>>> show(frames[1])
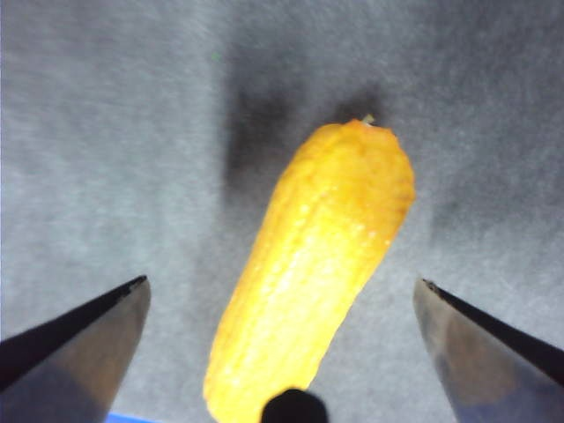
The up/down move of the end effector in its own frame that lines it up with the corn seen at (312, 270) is 0.4 in up.
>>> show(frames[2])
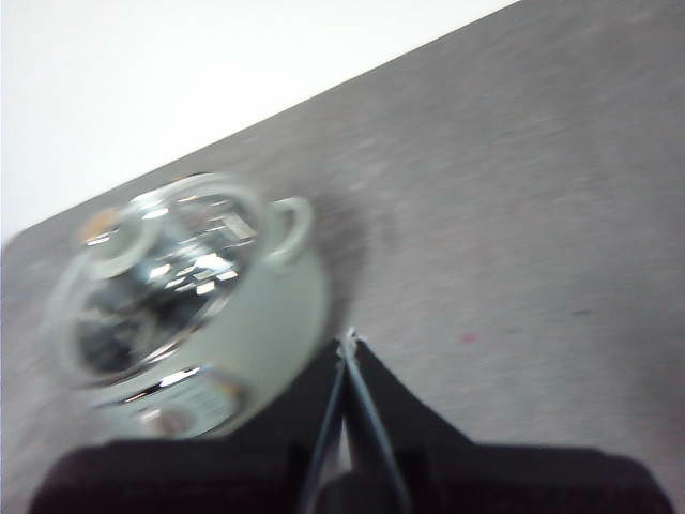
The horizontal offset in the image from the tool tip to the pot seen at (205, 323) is 4.2 in to the left.
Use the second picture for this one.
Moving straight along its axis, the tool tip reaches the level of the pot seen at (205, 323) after 7.9 in.
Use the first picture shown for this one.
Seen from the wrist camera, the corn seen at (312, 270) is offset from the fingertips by 0.3 in to the right.
